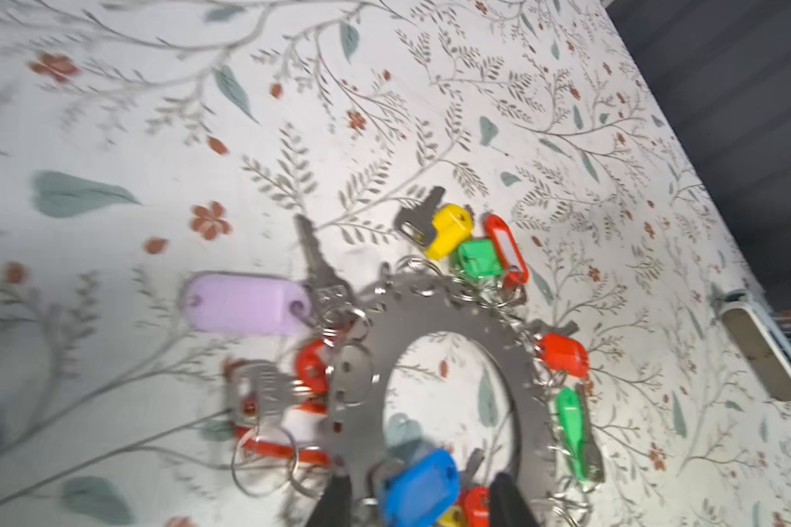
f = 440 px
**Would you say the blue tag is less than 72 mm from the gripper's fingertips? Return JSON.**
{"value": false}

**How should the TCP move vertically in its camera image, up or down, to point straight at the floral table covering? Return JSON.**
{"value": "up"}

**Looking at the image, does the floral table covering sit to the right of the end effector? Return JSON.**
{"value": false}

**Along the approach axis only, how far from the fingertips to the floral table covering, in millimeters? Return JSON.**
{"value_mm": 148}

